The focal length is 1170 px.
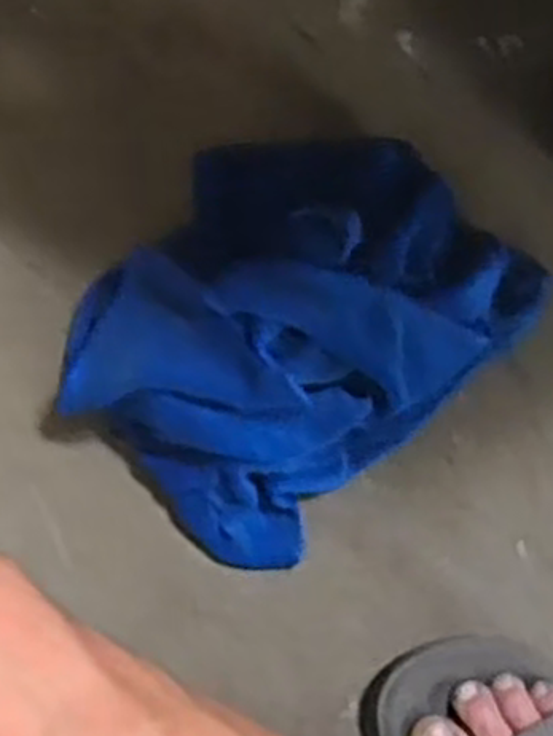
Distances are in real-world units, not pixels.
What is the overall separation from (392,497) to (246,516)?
7.8cm

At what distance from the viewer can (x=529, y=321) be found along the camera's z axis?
61.5 centimetres

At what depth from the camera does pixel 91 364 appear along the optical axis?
0.56 meters

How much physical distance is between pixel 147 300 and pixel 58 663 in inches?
9.47

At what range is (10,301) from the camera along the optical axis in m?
0.62

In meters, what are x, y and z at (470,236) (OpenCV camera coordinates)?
(0.099, -0.067, 0.592)

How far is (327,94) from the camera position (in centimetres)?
64.4

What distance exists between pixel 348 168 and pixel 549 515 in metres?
0.21

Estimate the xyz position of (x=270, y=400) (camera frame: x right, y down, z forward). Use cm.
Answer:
(-0.3, 1.5, 53.4)

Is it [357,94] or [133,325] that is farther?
[357,94]

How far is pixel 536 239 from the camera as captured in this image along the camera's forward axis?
624 millimetres

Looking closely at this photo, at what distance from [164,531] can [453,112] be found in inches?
10.87

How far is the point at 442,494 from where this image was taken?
60.5 centimetres

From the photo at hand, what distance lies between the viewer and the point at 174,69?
0.64m

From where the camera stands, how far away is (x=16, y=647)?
0.35m

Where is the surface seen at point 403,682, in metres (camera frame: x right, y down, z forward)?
(0.063, 0.155, 0.580)

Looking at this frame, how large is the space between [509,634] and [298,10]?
1.176 feet

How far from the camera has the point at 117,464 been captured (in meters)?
0.61

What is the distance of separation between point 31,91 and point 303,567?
29.4 cm
